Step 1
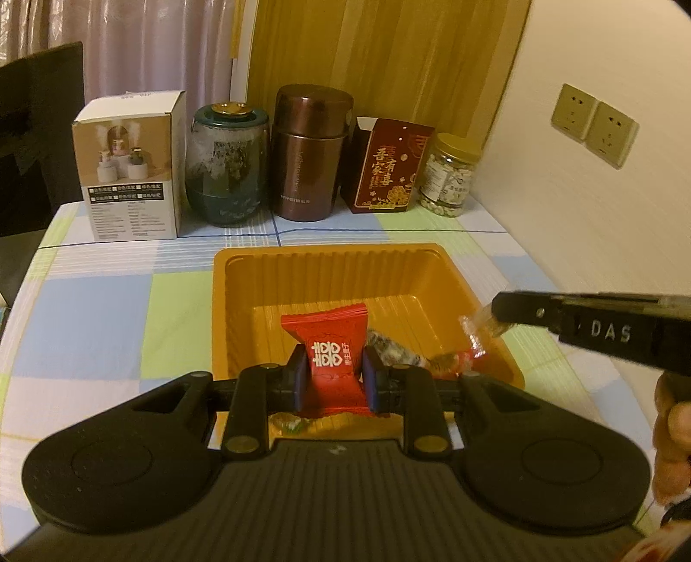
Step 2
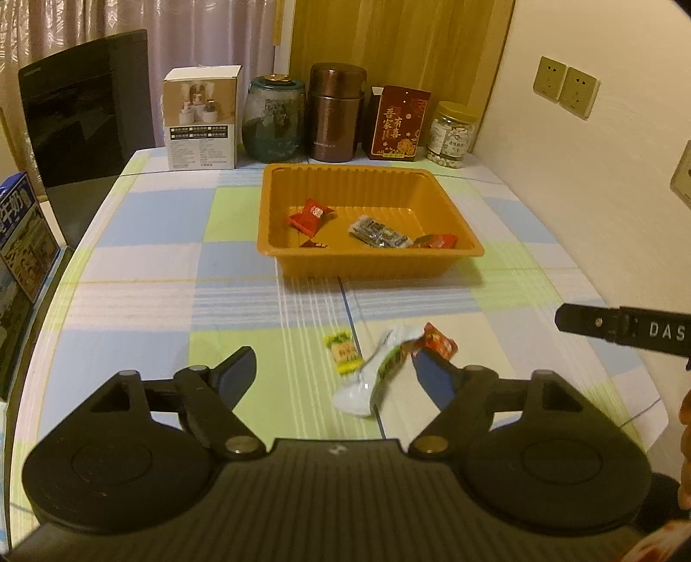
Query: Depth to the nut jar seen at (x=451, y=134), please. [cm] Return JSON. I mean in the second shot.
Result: {"answer_cm": 63.6}
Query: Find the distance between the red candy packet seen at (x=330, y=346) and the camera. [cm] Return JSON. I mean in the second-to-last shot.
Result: {"answer_cm": 14.6}
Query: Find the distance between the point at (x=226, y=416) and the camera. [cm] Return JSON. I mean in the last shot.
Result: {"answer_cm": 7.0}
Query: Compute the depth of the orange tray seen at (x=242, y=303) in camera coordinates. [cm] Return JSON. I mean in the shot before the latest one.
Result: {"answer_cm": 33.7}
